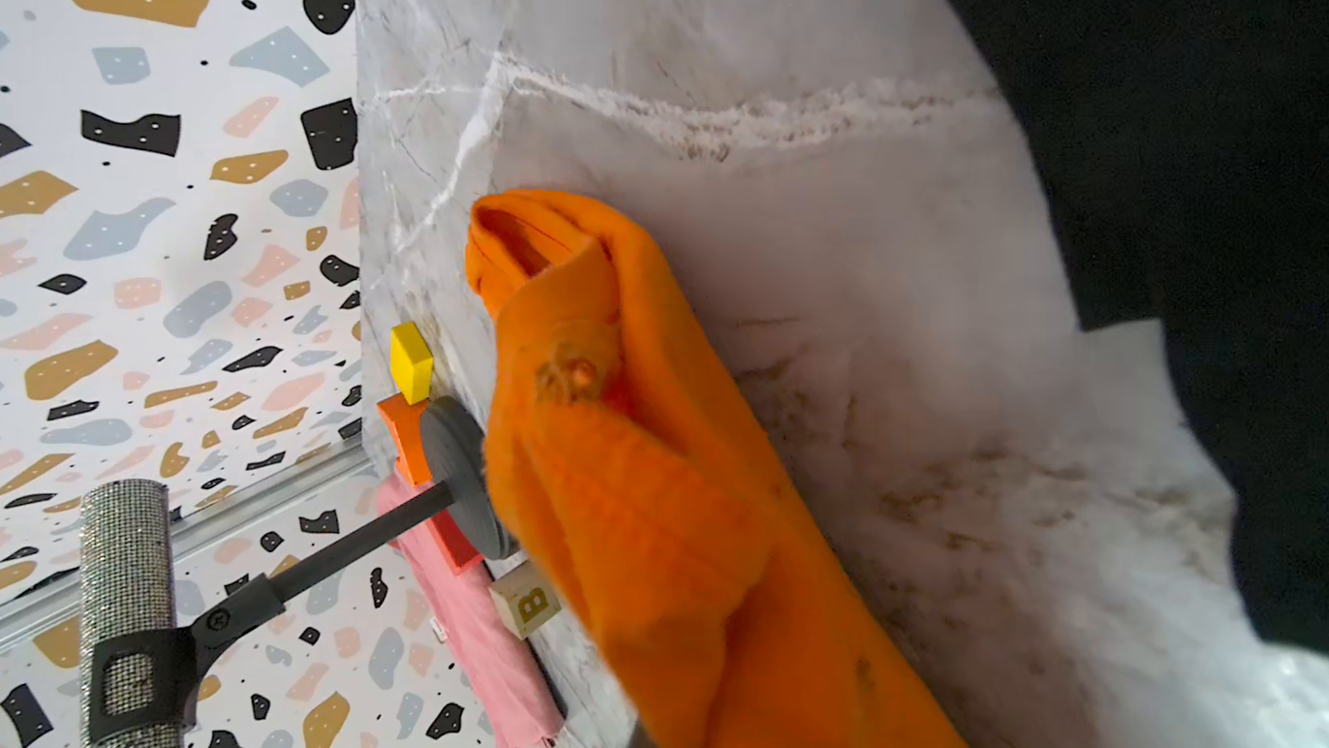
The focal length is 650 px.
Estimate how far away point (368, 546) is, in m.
0.41
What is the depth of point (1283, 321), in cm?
7.5
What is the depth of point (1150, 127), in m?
0.08
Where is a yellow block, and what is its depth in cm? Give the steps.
Location: (413, 364)
Opposite edges: (411, 323), (411, 404)
Apparent span = 404 - 323 = 81 px
True span ≈ 5.8 cm
Depth = focal length * true span / apparent span = 650 * 5.8 / 81 = 46.5 cm
